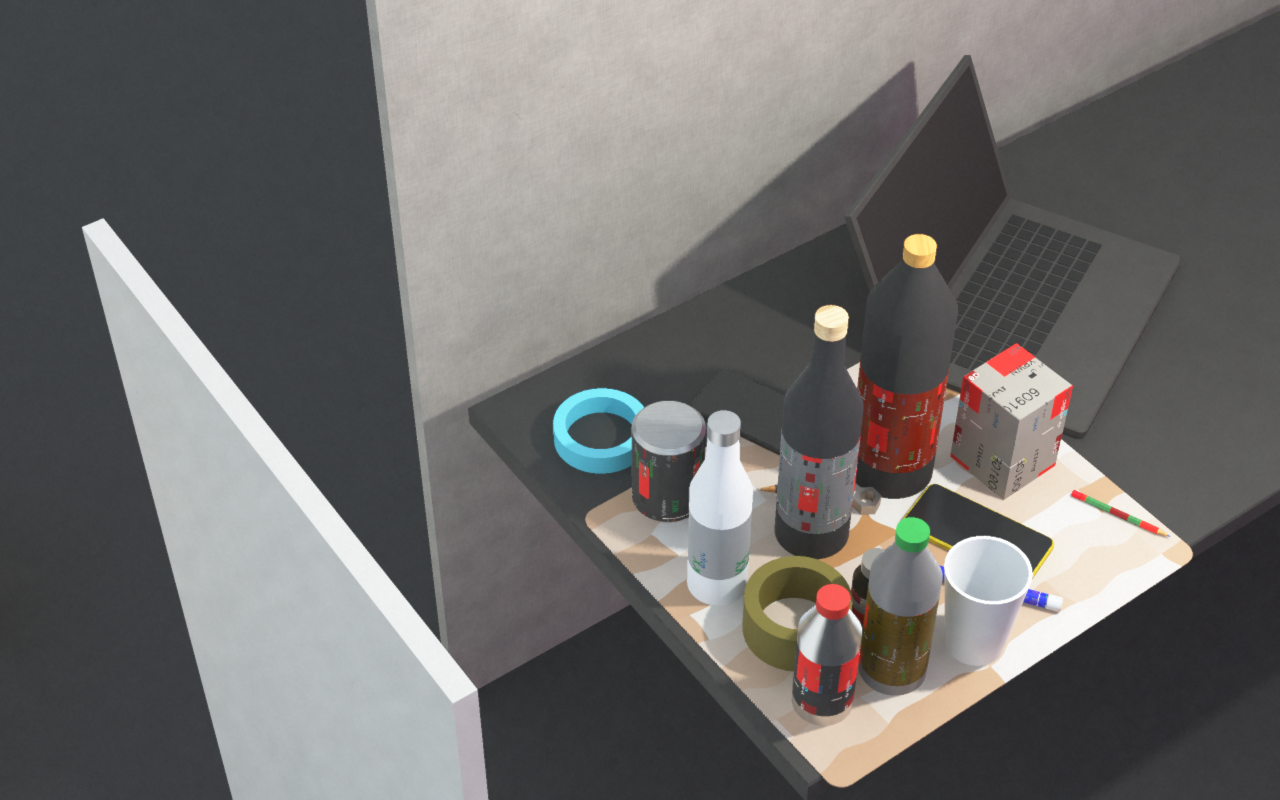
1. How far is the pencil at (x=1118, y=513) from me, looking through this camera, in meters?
2.06 m.
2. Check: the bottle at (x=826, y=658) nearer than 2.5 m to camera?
Yes.
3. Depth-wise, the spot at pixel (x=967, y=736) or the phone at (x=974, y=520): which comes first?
The phone at (x=974, y=520).
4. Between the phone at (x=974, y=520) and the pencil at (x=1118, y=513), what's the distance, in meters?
0.15 m.
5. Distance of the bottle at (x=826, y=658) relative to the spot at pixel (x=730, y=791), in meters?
0.82 m.
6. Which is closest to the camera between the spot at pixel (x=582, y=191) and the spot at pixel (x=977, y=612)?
The spot at pixel (x=977, y=612).
